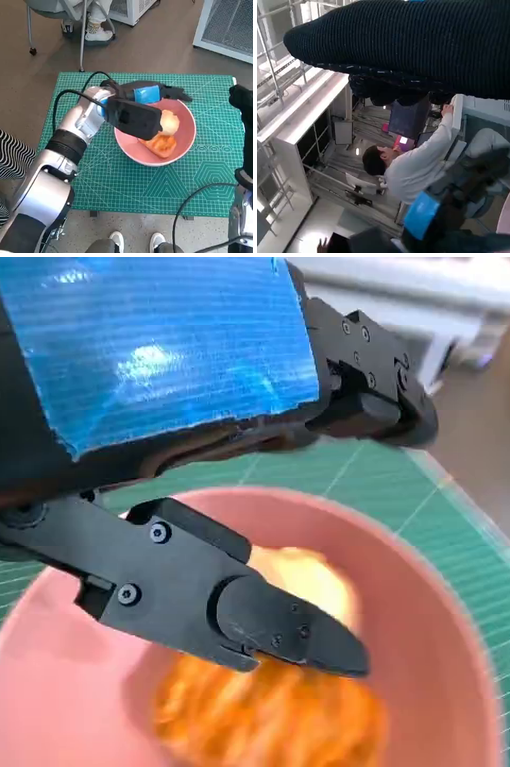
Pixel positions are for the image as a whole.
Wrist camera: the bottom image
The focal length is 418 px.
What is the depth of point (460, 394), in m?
1.99
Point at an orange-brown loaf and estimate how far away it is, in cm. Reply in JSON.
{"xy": [270, 715], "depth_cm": 17.9}
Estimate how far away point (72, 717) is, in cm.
17.0
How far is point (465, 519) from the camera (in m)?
0.39
